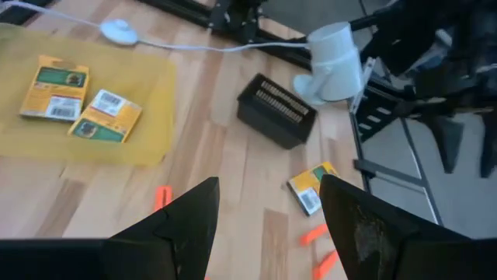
If the yellow tray at (137, 75) were knocked straight sideways toward the closer of the photo's left and right edges, which edge would it head for, left or right?
A: right
B: left
-> B
Say the yellow tray at (137, 75) is blown leftward. Does it drift toward the middle or the edge of the image?
A: the middle
B: the edge
-> B
